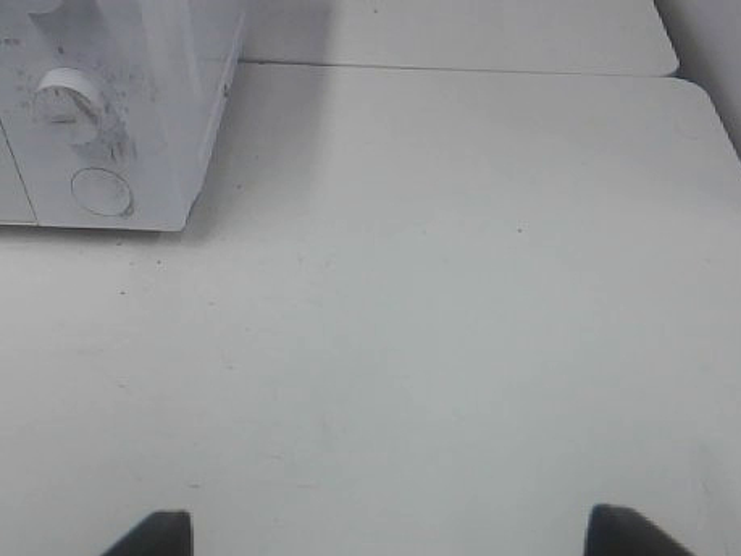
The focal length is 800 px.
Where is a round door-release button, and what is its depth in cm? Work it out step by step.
Pixel: (102, 193)
Edge pixels: (73, 192), (131, 192)
Size in the image = 131 − 73 = 58 px
Physical size ≈ 3.5 cm
Depth = focal length × physical size ÷ size in the image = 800 × 3.5 ÷ 58 = 48.3 cm
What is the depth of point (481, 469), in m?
0.422
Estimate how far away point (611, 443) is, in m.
0.436
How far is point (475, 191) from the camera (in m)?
0.583
